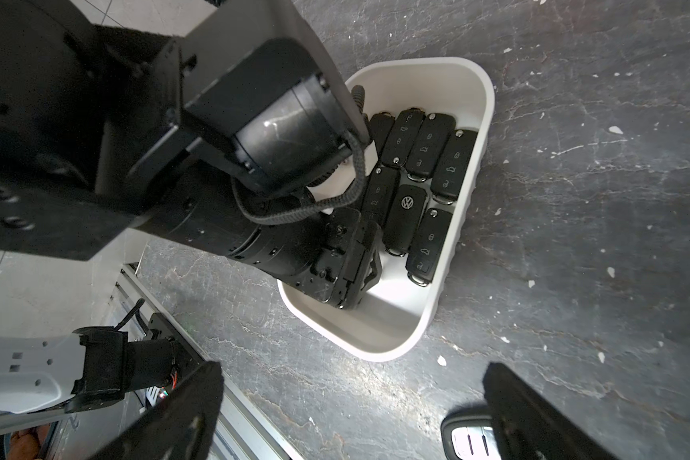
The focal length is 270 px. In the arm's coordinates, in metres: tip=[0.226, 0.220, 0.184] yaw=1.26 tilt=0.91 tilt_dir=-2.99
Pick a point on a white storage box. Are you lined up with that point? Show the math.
White storage box: pixel (486, 103)
Where the gripper would land if lowered vertically: (456, 340)
Offset right in the picture ≈ 0.052 m
Offset up in the picture ≈ 0.162 m
Picture right, in the arm's axes = (cos(yaw), sin(yaw)) = (cos(1.26), sin(1.26)) = (0.306, 0.952)
Picture up, in the arm's axes = (-sin(yaw), cos(yaw)) = (-0.952, 0.306)
Move = offset right × picture right + offset up × picture up = 0.052 × (0.306, 0.952) + 0.162 × (-0.952, 0.306) = (-0.138, 0.099) m
Target = tip + move = (0.226, 0.220) + (-0.138, 0.099) = (0.088, 0.319) m
Distance to move = √((-0.138)² + 0.099²) = 0.170 m
Lined up (within 0.02 m)? 0.170 ≥ 0.02, so no
